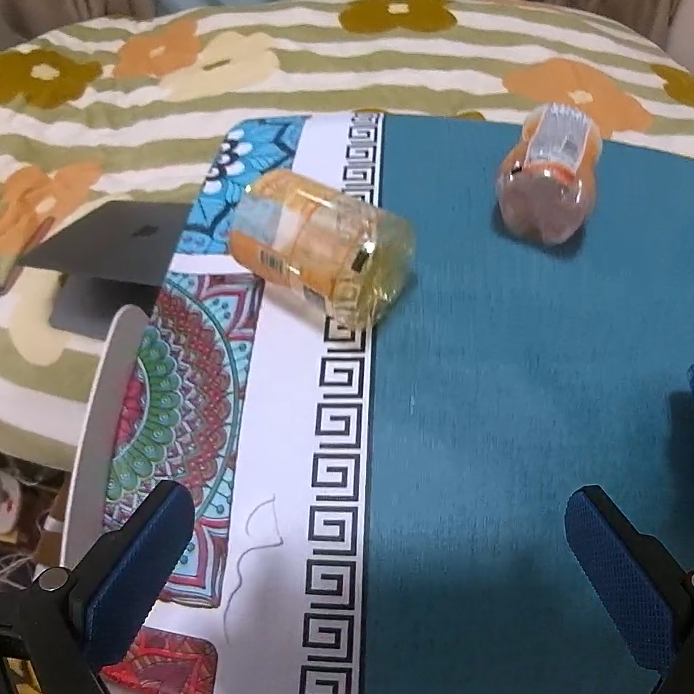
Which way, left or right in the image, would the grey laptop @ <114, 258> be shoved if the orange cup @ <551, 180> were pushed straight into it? Left.
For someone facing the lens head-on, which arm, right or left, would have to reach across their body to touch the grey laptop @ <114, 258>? Left.
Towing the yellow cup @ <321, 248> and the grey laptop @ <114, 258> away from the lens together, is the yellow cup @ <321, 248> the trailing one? Yes.
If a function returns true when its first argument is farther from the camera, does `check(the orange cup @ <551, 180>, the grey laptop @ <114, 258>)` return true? No.
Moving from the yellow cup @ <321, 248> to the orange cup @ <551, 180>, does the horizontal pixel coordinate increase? Yes.
